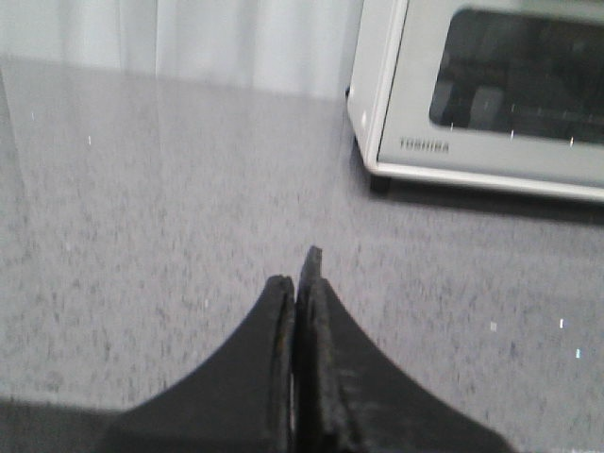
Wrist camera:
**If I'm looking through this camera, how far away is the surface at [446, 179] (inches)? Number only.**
14.5

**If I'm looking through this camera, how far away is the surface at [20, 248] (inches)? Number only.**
10.8

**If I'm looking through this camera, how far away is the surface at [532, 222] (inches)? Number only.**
15.5

